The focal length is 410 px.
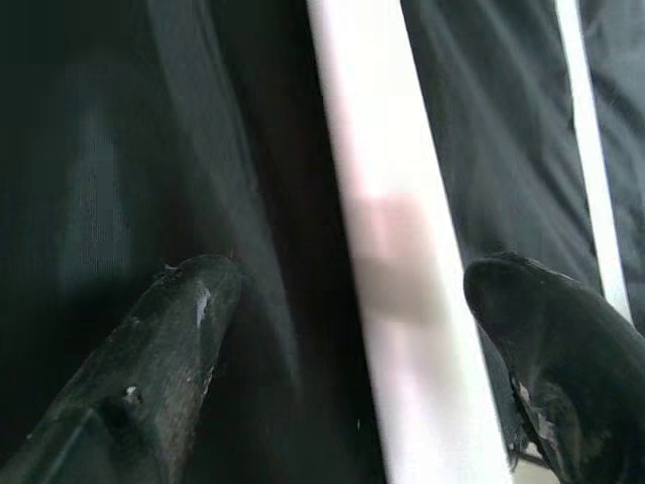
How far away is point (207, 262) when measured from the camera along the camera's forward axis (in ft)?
0.28

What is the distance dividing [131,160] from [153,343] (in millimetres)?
74

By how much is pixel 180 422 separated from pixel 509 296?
0.214 ft

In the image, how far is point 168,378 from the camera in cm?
6.4

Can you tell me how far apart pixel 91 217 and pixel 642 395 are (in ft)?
0.39

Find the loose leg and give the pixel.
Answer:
(404, 262)

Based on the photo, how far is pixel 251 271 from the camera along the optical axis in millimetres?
123

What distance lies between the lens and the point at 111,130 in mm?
116

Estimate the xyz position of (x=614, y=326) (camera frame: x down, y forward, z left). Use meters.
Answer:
(0.013, 0.063, -0.046)

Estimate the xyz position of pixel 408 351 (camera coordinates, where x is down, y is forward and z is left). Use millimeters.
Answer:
(33, 125, -26)

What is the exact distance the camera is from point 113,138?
0.382ft

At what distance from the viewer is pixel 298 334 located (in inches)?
5.02

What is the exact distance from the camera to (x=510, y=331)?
0.08 m

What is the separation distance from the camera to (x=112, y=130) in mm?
117

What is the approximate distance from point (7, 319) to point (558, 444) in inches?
4.54

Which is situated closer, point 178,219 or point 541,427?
point 541,427

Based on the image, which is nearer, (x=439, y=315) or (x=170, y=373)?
(x=170, y=373)

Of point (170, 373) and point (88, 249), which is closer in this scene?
point (170, 373)
